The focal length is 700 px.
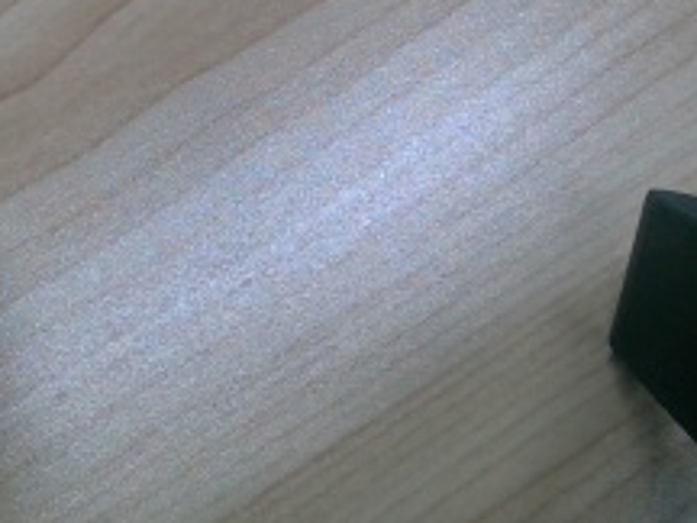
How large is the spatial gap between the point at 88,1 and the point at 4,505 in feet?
0.258

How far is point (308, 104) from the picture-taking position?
10.9 centimetres

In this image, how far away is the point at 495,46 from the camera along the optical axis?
119 millimetres

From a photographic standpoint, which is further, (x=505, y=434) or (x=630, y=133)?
(x=630, y=133)

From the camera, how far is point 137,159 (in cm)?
10.1

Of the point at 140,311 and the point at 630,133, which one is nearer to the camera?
the point at 140,311

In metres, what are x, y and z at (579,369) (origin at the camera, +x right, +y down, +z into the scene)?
(0.031, 0.015, 0.102)

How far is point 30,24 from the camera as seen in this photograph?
0.106 metres

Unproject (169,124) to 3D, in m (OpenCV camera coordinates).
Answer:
(-0.027, -0.021, 0.104)

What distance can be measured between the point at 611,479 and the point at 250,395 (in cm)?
4.8

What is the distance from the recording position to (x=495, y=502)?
94mm

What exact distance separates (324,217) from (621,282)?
43 mm

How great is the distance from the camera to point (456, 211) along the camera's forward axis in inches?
4.22

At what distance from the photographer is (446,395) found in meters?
0.097

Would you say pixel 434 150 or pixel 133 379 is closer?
pixel 133 379

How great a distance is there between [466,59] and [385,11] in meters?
0.016

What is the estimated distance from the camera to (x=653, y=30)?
0.126 metres

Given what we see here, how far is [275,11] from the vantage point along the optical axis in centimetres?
11.4

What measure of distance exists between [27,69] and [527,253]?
0.081 m

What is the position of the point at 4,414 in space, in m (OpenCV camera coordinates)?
(-0.044, 0.020, 0.085)
